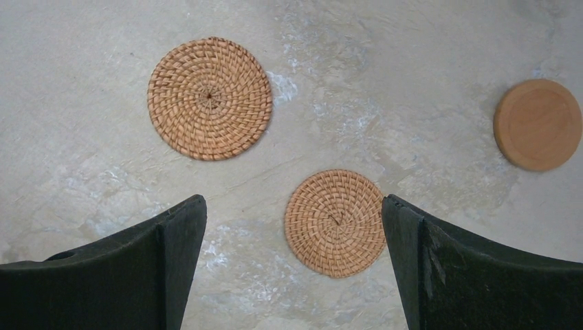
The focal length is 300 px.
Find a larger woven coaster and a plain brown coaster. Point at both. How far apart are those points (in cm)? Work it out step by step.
Larger woven coaster: at (209, 91), depth ≈ 26.0 cm
Plain brown coaster: at (537, 117), depth ≈ 28.7 cm
Difference across the image ≈ 31.1 cm
Depth difference = 28.7 - 26.0 = 2.7 cm
Straight-line distance = sqrt(difference across the image^2 + depth difference^2) = sqrt(31.1^2 + 2.7^2) = 31.2 cm
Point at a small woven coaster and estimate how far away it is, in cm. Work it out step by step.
Position in the image: (335, 234)
Opposite edges: (330, 170), (338, 277)
Apparent span = sqrt((338 - 330)^2 + (277 - 170)^2) = 107 px
True span ≈ 9.9 cm
Distance from the camera = focal length * true span / apparent span = 300 * 9.9 / 107 = 27.8 cm
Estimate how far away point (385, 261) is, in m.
0.283
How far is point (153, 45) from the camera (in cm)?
26.0
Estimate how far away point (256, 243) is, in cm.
27.1
